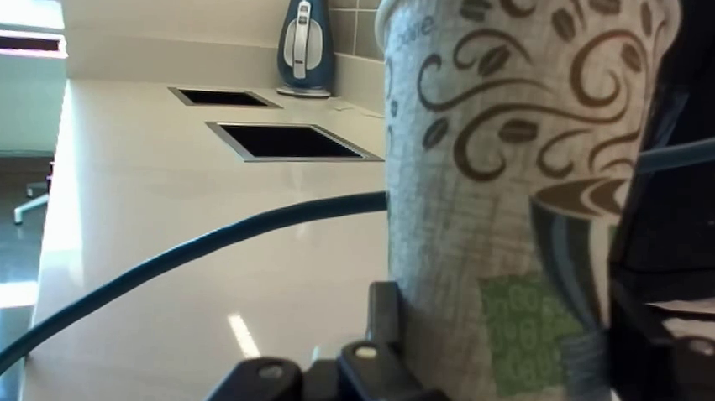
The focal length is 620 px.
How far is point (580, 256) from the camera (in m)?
0.137
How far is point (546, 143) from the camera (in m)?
0.131
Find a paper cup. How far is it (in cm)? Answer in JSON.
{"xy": [525, 30], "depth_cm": 12.8}
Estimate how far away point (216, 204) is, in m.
0.569
